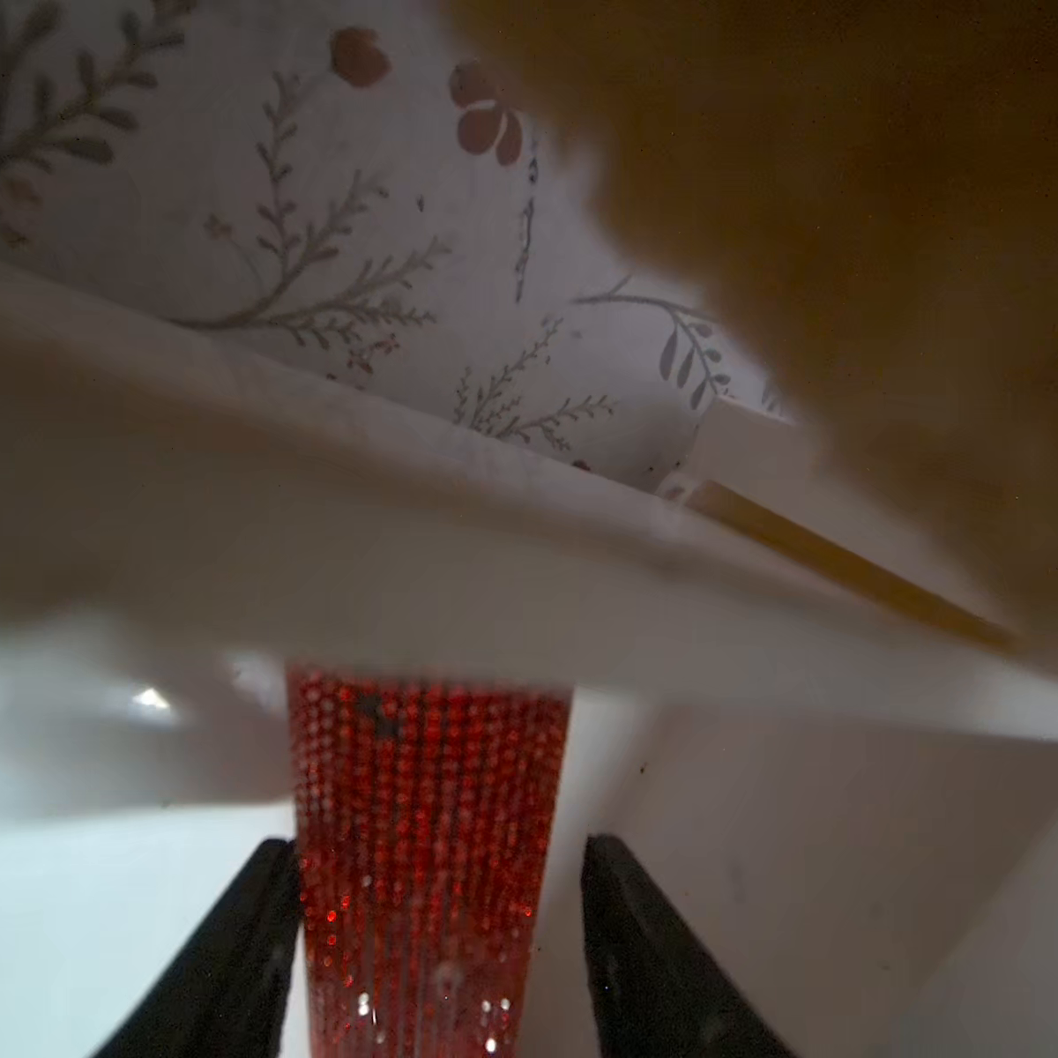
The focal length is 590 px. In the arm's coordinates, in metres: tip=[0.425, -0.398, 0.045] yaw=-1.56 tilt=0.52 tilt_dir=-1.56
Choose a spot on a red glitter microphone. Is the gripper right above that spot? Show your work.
Red glitter microphone: pixel (427, 825)
Where the gripper would land: (368, 710)
Error right in the picture ≈ -0.009 m, after correcting for the viewing angle (in raw pixels, the point is right of the landing spot)
Error up in the picture ≈ 0.022 m, after correcting for the viewing angle (in raw pixels, the point is below the landing spot)
Picture right, in the arm's axes = (cos(yaw), sin(yaw)) = (cos(-1.56), sin(-1.56)) = (0.011, -1.000)
Picture up, in the arm's axes = (-sin(yaw), cos(yaw)) = (1.000, 0.011)
Move = error right · picture right + error up · picture up = -0.009 · (0.011, -1.000) + 0.022 · (1.000, 0.011) = (0.022, 0.009) m
Target = tip + move = (0.425, -0.398) + (0.022, 0.009) = (0.447, -0.389) m
Length of the move = √(0.022² + 0.009²) = 0.024 m
Lined up (within 0.02 m)? 0.024 ≥ 0.02, so no
